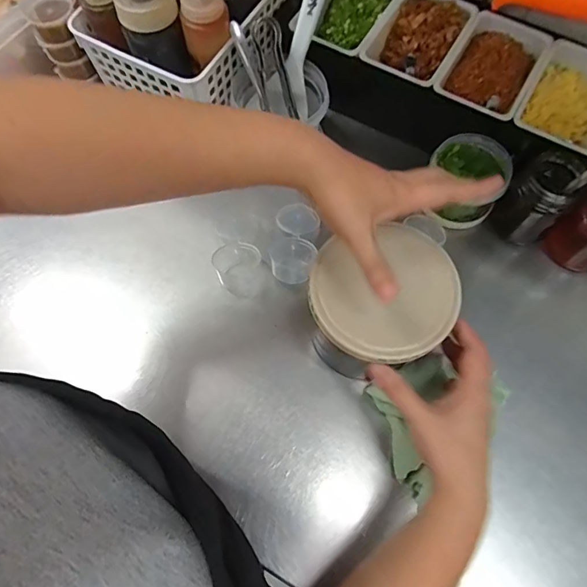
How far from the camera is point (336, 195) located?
0.984 ft

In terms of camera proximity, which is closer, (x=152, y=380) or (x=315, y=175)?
(x=315, y=175)

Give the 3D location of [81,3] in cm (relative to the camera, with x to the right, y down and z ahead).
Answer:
(-21.9, -29.8, 46.8)

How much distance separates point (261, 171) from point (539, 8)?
1.486 ft

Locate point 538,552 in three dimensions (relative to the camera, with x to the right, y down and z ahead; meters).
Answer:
(0.225, 0.238, 0.385)

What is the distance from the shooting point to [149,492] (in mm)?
220

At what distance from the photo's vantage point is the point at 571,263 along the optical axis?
508 mm

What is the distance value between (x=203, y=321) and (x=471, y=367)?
0.276m

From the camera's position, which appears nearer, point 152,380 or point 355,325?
point 355,325

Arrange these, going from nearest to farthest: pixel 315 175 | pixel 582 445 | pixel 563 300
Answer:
pixel 315 175 < pixel 582 445 < pixel 563 300

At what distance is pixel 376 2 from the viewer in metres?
0.564

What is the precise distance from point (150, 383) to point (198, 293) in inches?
4.28

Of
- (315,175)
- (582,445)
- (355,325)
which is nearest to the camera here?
(315,175)

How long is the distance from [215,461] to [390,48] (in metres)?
0.518

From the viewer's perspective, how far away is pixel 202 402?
44.3cm

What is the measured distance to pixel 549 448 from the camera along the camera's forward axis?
16.71 inches

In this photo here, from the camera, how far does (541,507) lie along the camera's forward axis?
15.81 inches

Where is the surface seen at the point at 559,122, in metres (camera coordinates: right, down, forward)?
(0.307, -0.195, 0.521)

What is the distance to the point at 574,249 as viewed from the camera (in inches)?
19.48

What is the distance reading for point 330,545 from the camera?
38.6cm

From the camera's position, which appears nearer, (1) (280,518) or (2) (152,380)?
(1) (280,518)

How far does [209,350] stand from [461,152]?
0.357 m

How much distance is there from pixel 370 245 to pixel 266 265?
199 mm
